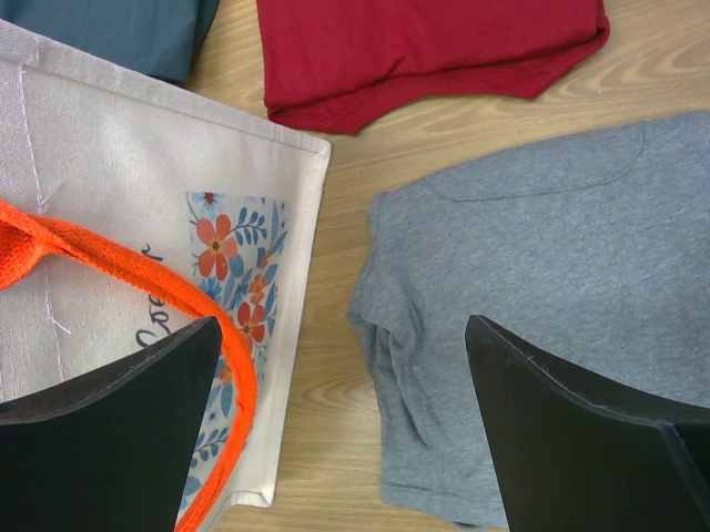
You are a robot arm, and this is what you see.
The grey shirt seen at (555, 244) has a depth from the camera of 29.8 centimeters.
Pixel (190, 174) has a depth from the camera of 24.7 centimeters.
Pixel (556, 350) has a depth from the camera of 28.8 centimeters.
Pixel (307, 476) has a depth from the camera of 39.6 centimeters.
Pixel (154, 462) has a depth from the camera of 10.1 centimeters.
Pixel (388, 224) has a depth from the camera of 33.8 centimeters.
